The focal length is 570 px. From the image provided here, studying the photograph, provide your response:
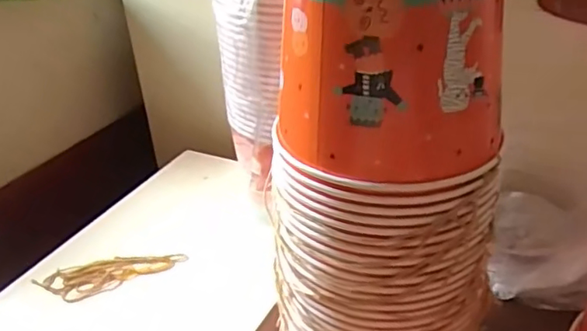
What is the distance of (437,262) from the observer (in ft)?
1.210

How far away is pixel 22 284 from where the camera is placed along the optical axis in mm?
623

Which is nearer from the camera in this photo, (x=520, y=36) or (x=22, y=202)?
(x=520, y=36)

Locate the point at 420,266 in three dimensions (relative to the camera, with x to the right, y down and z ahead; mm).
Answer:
(82, 65, 368)

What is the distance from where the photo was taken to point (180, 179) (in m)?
0.822

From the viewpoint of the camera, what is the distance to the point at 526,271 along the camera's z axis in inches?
21.61

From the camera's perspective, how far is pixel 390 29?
0.311 metres

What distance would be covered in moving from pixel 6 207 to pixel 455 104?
31.68 inches

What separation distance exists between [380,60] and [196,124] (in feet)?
2.602

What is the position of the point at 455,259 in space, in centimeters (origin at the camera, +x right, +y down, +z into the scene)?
(10.7, 6.3, 37.5)

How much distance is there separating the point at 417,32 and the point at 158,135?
79.8 centimetres

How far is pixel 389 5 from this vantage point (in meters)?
0.308

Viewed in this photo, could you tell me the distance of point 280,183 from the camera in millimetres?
417

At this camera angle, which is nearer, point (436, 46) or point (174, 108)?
point (436, 46)

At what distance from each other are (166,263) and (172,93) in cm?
44.8

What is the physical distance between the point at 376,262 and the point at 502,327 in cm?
24.9

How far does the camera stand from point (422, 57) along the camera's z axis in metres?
0.318

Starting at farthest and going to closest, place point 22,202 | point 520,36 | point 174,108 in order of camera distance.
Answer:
point 174,108 → point 22,202 → point 520,36

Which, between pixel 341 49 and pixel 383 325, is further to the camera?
pixel 383 325

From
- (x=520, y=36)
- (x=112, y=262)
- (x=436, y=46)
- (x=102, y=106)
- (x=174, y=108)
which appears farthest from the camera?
(x=102, y=106)

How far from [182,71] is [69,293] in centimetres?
51.8

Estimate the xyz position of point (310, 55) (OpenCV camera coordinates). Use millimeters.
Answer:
(11, -67, 344)

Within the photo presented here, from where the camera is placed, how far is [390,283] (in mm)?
378
